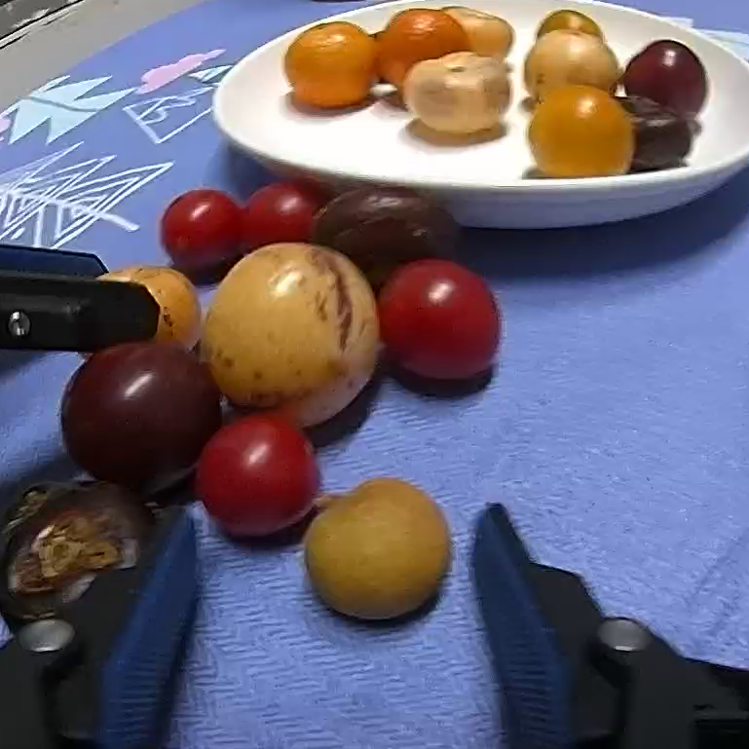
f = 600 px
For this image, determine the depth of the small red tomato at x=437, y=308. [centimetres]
approximately 14.3 centimetres
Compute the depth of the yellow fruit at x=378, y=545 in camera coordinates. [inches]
approximately 4.2 inches
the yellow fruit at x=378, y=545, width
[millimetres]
approximately 28 millimetres
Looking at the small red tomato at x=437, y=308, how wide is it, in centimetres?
approximately 3.0 centimetres
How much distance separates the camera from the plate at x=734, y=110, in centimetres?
approximately 20.3 centimetres
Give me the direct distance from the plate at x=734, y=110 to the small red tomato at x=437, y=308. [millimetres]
approximately 192 millimetres
